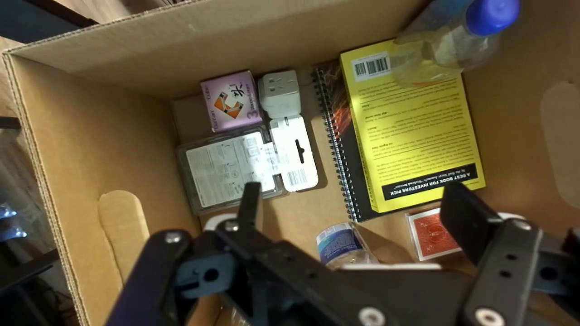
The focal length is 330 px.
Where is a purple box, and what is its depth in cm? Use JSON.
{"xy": [232, 102], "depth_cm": 39.2}
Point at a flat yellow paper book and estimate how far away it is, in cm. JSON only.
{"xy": [407, 127], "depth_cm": 41.4}
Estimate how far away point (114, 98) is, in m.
0.317
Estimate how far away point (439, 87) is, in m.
0.409
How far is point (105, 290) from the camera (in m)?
0.238
